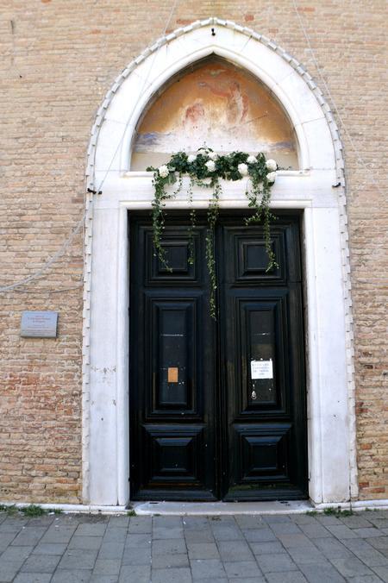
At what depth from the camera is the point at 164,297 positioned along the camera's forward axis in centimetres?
546

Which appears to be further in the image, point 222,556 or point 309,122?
point 309,122

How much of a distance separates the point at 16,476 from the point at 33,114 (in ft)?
13.5

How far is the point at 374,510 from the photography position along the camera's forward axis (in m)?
4.92

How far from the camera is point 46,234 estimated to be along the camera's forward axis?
5.26m

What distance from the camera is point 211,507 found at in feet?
16.5

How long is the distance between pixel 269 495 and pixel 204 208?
3.35m

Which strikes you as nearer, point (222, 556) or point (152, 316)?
point (222, 556)

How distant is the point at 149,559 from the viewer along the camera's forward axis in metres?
3.89

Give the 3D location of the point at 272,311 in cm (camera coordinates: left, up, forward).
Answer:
(-93, -24, 544)

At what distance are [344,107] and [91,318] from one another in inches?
151

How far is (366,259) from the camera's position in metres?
5.27

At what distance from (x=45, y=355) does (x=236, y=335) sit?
2.18m

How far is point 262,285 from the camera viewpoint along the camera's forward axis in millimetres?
5488

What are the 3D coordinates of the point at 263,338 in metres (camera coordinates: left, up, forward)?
(-0.81, -0.55, 5.42)

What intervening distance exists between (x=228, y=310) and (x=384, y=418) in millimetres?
2106

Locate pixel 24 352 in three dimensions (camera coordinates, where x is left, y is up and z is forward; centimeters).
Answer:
(189, -68, 514)

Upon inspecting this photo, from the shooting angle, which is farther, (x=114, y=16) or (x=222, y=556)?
(x=114, y=16)

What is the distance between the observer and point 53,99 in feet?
17.8

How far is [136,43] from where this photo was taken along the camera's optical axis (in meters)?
5.50

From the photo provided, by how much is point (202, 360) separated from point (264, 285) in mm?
1159
